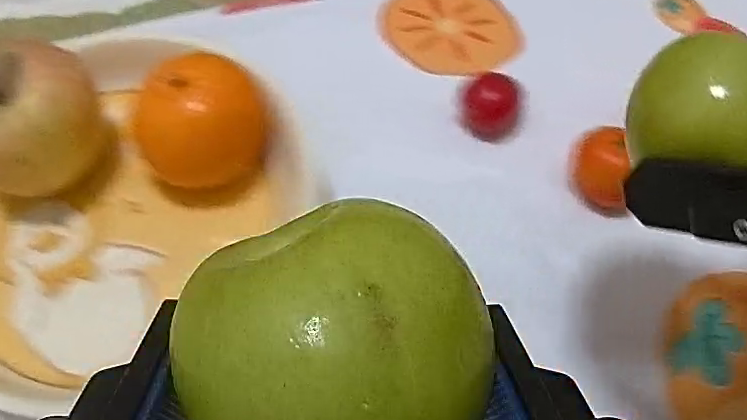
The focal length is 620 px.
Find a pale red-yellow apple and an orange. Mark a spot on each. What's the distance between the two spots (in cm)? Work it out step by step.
Pale red-yellow apple: at (29, 127), depth ≈ 23.1 cm
Orange: at (201, 108), depth ≈ 24.5 cm
Offset across the image ≈ 7.2 cm
Depth offset = 24.5 − 23.1 = 1.4 cm
Total distance = √(offset across the image² + depth offset²) = √(7.2² + 1.4²) = 7.3 cm
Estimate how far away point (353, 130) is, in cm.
30.3
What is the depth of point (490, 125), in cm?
28.7
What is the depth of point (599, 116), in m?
0.306
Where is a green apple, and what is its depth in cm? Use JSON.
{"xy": [335, 339], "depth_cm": 8.1}
